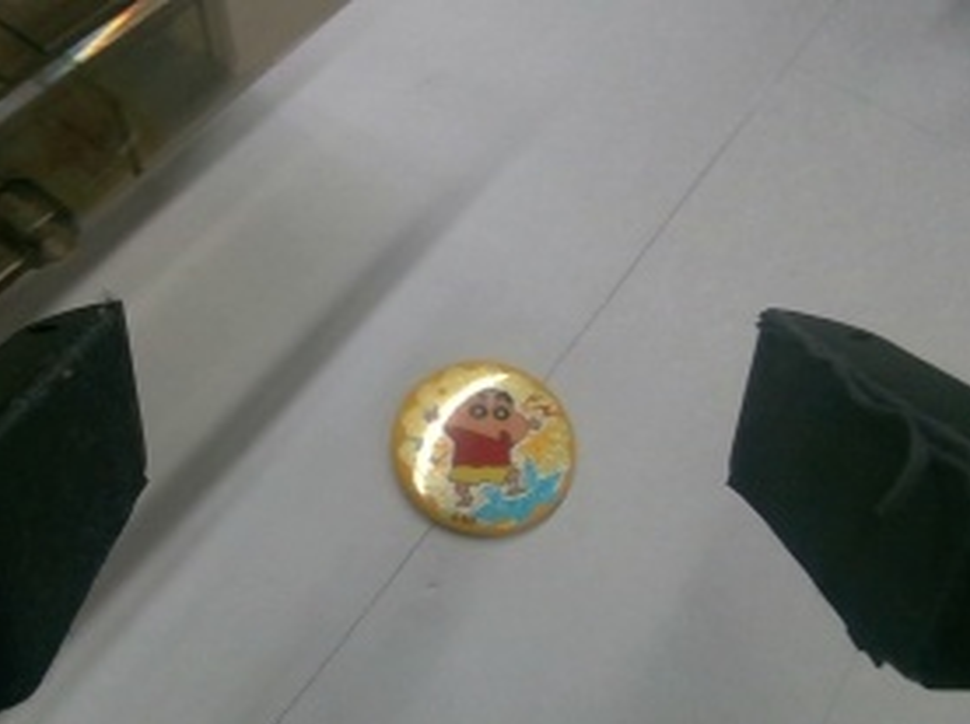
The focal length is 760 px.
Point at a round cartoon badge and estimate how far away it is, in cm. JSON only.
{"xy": [485, 435], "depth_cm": 18.3}
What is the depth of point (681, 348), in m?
0.201
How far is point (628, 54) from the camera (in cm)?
24.8
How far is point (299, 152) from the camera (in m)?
0.227
